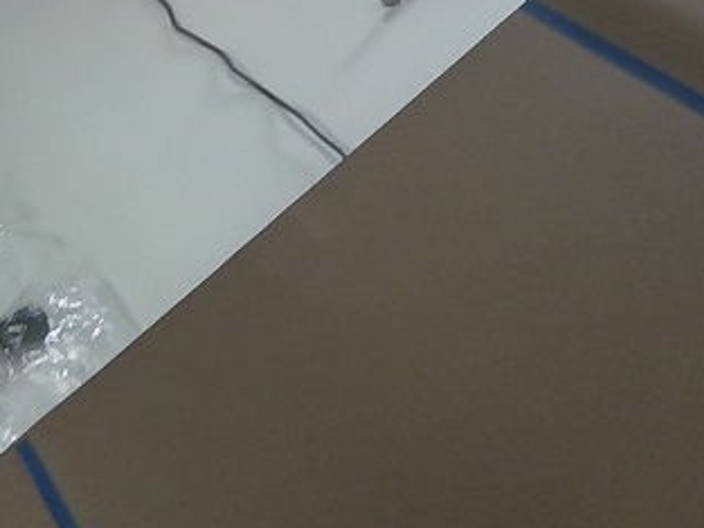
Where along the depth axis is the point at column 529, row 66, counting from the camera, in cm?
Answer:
60.4 centimetres
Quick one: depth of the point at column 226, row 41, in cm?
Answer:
85.6 centimetres
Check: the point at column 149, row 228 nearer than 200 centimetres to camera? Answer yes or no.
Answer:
Yes
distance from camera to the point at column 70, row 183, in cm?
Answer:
83.4 centimetres
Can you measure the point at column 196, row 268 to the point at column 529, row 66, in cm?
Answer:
28.4 centimetres
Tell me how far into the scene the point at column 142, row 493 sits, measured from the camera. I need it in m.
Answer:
0.553 metres
